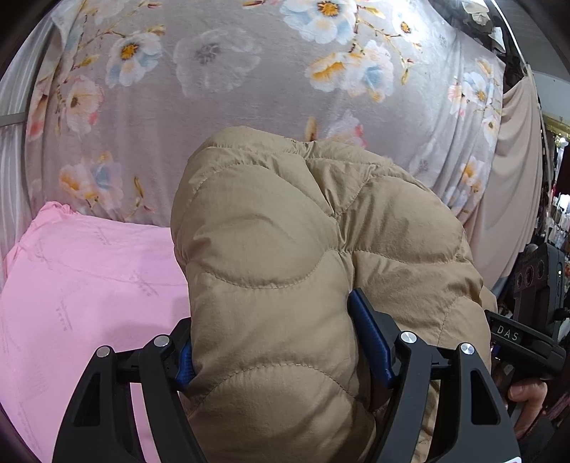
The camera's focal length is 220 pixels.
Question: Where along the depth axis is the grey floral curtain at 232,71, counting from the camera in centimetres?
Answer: The camera is 41.5 cm from the grey floral curtain at 232,71.

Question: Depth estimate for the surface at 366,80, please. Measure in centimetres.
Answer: Somewhere near 49.7 cm.

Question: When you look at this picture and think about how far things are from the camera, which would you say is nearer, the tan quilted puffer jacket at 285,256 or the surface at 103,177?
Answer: The tan quilted puffer jacket at 285,256.

